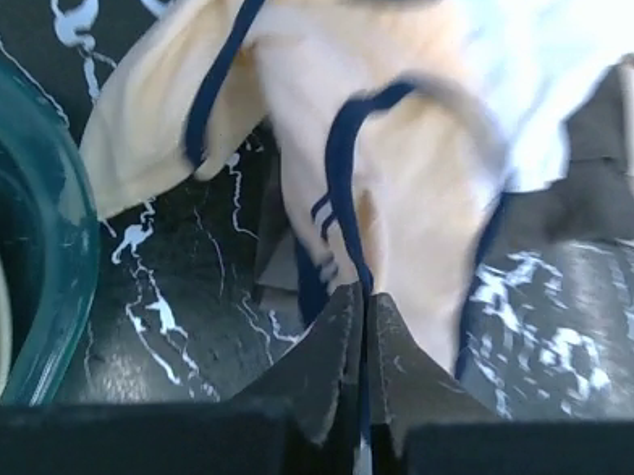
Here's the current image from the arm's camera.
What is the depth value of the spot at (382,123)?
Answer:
189 mm
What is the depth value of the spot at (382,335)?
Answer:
106 mm
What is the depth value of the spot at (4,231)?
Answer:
291 mm
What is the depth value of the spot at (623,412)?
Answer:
336 mm
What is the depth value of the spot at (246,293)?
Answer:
306 mm
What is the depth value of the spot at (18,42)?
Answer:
288 mm
